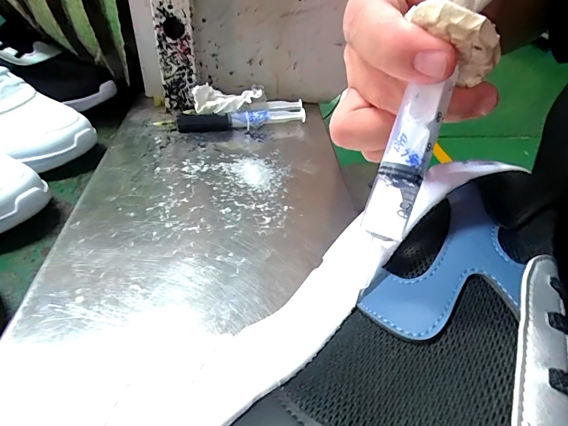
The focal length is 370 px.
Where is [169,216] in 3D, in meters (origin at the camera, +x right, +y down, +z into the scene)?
(-0.094, 0.003, 0.304)

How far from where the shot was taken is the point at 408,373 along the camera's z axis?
0.106m

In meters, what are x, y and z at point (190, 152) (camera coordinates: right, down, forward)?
(-0.097, -0.063, 0.383)

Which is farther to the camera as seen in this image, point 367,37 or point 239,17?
point 239,17

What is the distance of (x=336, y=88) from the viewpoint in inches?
19.90

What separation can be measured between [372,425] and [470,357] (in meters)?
0.036

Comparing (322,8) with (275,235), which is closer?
(275,235)

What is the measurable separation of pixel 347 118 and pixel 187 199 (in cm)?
19.1

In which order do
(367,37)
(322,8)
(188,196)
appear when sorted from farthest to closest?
(322,8)
(188,196)
(367,37)

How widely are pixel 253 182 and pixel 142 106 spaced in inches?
8.73

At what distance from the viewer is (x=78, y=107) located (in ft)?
1.500

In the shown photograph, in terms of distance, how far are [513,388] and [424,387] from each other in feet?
0.073

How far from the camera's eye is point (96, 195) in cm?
31.8

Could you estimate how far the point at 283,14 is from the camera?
0.427 m

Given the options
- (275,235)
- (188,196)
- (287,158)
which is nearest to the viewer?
(275,235)

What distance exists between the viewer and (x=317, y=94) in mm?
502

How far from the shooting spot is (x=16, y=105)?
37.9 cm

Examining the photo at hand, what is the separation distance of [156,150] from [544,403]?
0.367m

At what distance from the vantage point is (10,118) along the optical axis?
14.53 inches

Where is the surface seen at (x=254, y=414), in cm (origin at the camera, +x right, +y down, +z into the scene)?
(-0.8, 5.5, 10.3)

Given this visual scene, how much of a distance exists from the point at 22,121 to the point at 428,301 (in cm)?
41.7

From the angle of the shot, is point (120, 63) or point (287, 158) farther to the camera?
point (120, 63)

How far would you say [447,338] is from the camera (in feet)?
0.371
